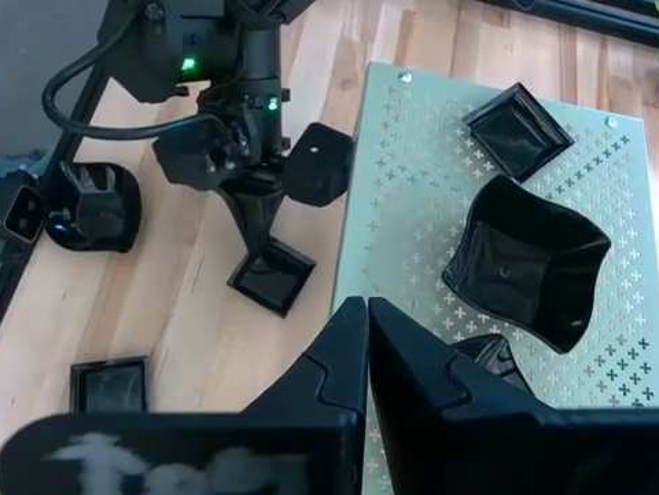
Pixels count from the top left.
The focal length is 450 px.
Which is further into the scene, the black plate at (518, 132) or the small square plate at (271, 277)? Answer: The small square plate
The black plate at (518, 132): how wide in cm? Roughly is fine. Answer: ~6cm
What's the small square plate at (271, 277)'s width in cm? Roughly is fine. Answer: ~6cm
